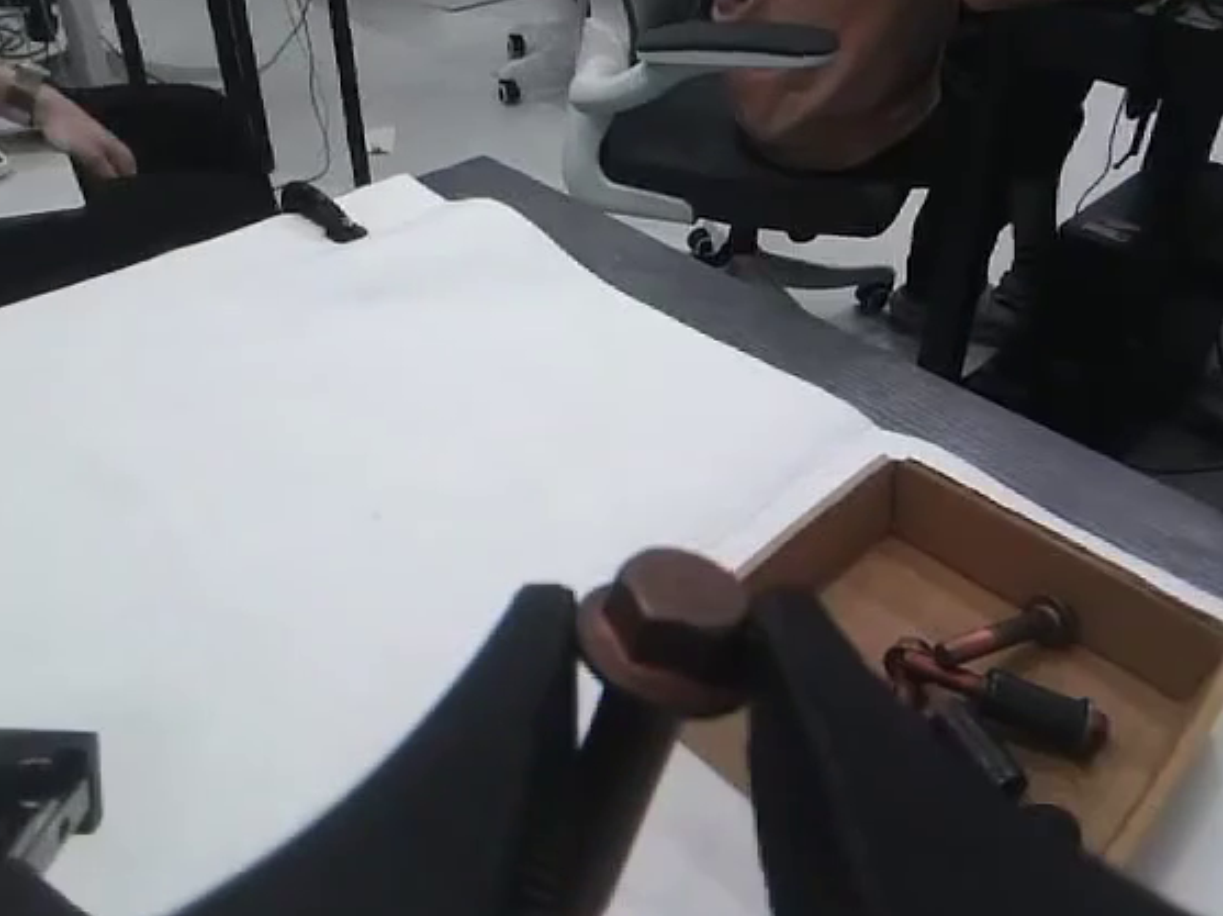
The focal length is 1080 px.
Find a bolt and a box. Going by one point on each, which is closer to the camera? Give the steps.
Bolt: at (1046, 622), depth ≈ 42.3 cm
Box: at (910, 552), depth ≈ 47.1 cm
Compare the depths: 42.3 < 47.1
Closer: bolt
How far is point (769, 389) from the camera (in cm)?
57.0
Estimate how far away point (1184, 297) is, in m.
1.602
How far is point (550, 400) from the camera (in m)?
0.555
